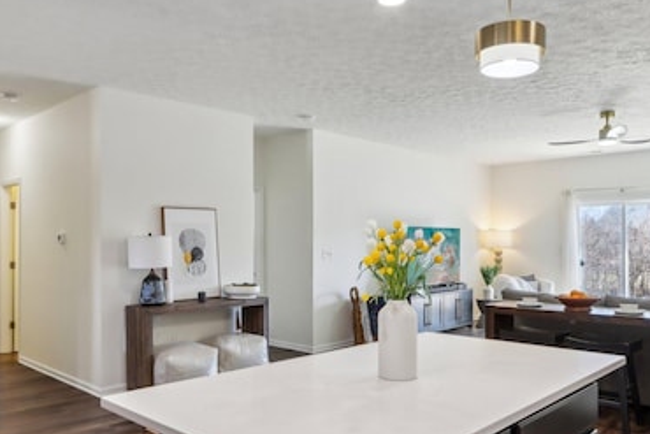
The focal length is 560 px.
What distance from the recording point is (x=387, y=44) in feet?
12.9

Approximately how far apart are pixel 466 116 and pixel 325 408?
5.12 meters

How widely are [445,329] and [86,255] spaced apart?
5044 millimetres

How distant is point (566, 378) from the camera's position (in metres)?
1.87

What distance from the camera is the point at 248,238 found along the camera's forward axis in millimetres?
5998

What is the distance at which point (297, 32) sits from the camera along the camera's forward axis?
3.71 metres

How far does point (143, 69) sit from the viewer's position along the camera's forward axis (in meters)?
4.51

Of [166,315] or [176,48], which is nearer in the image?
[176,48]

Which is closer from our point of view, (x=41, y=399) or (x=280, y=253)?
(x=41, y=399)

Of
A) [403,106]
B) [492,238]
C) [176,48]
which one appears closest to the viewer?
[176,48]

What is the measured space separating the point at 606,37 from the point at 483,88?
1.36 m

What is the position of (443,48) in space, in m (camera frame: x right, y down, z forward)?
(0.84, -1.19, 3.99)

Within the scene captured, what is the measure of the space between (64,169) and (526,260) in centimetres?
740

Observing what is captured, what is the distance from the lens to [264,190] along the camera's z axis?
746 cm

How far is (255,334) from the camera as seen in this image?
5456 mm

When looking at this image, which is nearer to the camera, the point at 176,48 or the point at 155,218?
the point at 176,48

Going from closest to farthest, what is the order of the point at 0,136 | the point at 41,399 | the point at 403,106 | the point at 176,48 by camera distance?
the point at 176,48
the point at 41,399
the point at 403,106
the point at 0,136

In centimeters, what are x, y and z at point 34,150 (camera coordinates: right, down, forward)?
(-308, -70, 603)

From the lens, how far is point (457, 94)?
523cm

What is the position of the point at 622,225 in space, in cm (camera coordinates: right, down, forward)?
(468, 14, 872)

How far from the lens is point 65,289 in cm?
538

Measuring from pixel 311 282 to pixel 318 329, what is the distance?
1.94ft

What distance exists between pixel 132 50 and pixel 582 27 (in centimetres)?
305
